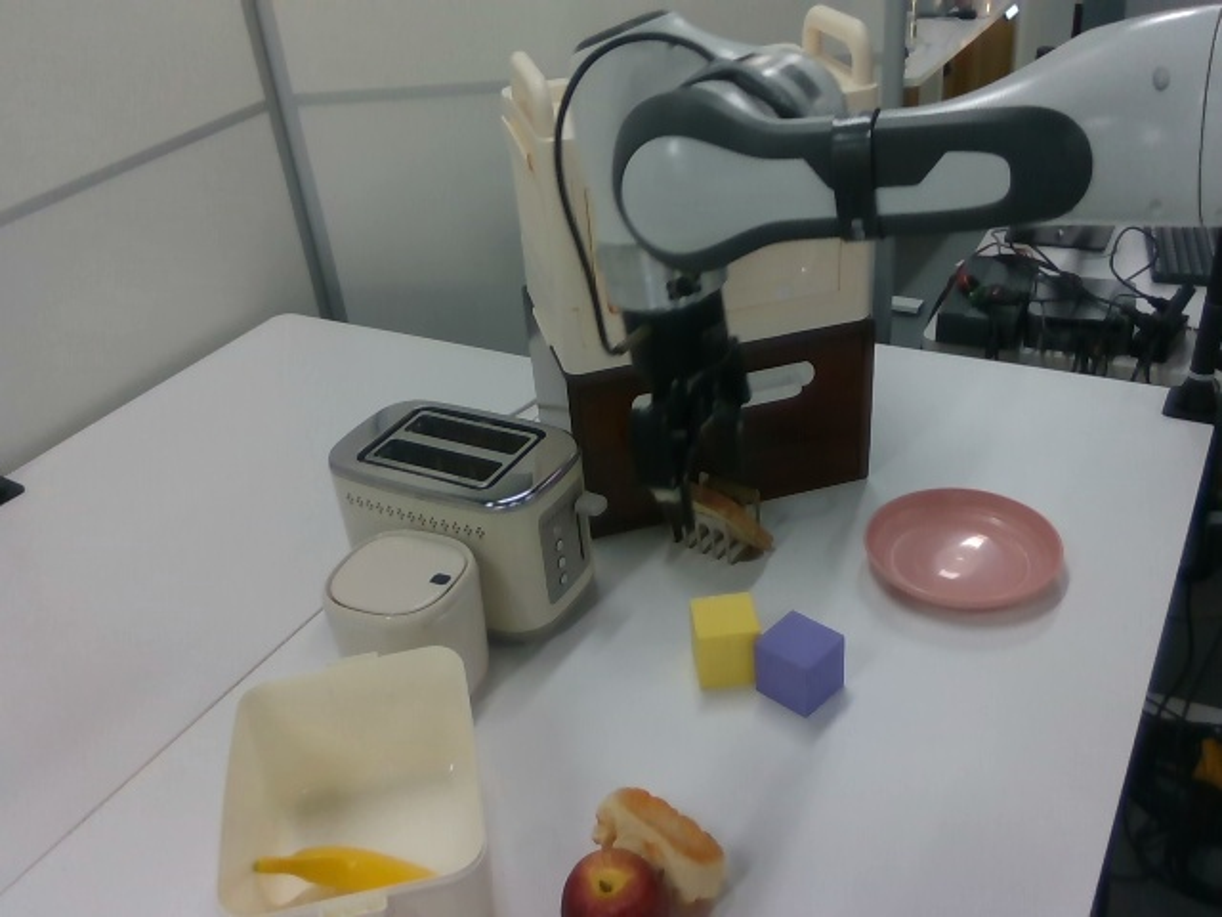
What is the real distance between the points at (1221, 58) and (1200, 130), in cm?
3.5
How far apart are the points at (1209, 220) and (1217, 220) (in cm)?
0.4
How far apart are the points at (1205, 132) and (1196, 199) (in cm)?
3.6
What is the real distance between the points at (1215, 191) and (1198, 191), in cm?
0.8
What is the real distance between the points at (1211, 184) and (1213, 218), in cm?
2.8
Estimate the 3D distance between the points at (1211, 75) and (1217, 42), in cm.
1.8
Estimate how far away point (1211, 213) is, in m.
0.592
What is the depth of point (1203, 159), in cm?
56.9
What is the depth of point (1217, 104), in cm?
55.8
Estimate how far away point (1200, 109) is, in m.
0.562
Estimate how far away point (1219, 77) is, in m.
0.558
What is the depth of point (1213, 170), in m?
0.570
